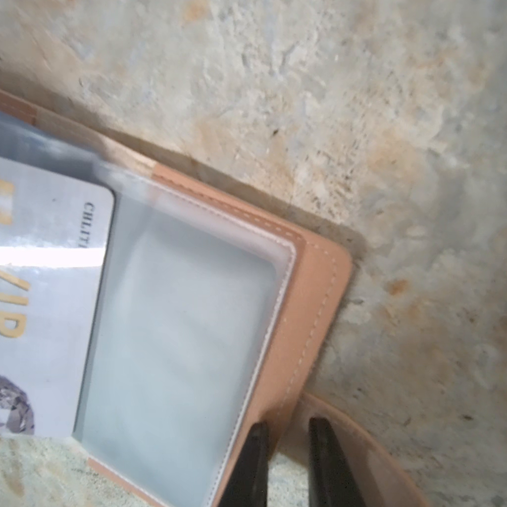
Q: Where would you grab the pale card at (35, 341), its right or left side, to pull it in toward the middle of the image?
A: right
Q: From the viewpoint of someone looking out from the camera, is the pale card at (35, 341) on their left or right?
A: left
